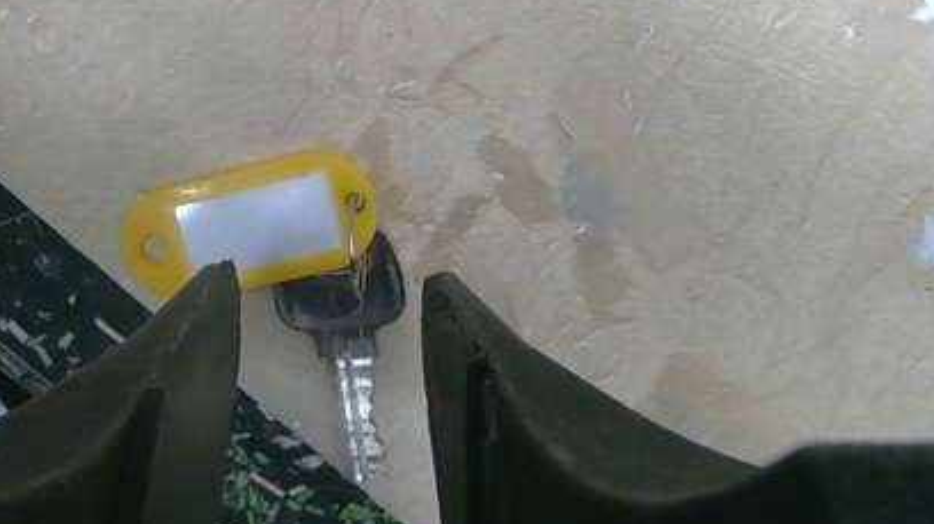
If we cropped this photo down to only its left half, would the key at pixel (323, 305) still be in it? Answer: yes
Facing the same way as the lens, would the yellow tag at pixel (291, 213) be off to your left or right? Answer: left
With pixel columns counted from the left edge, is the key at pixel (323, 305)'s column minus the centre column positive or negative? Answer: negative
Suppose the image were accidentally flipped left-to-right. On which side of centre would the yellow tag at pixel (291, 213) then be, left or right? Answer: right
